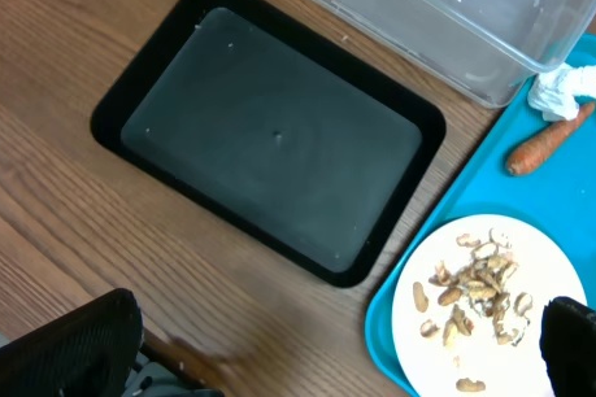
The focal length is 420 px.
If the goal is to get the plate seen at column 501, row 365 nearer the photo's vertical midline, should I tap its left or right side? right
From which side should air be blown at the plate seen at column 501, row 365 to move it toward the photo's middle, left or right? right
